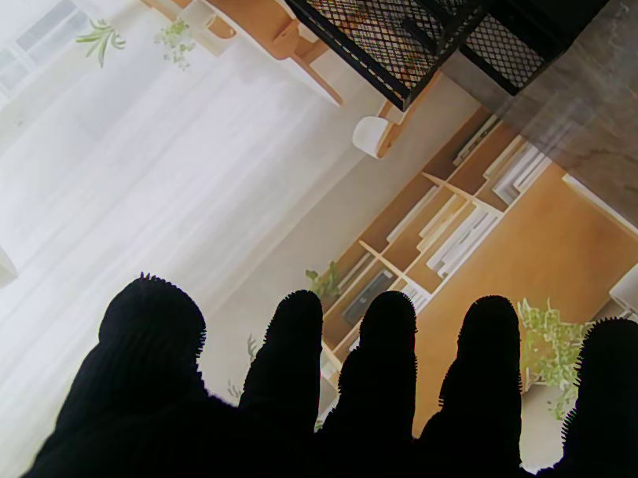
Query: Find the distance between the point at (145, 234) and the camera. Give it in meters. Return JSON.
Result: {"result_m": 0.547}
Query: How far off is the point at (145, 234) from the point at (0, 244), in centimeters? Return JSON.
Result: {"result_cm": 18.8}
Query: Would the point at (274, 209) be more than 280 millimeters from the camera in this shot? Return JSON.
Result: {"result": true}
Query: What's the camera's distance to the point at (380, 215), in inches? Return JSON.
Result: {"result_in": 19.8}
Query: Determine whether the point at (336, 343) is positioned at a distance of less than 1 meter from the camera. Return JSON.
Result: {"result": true}
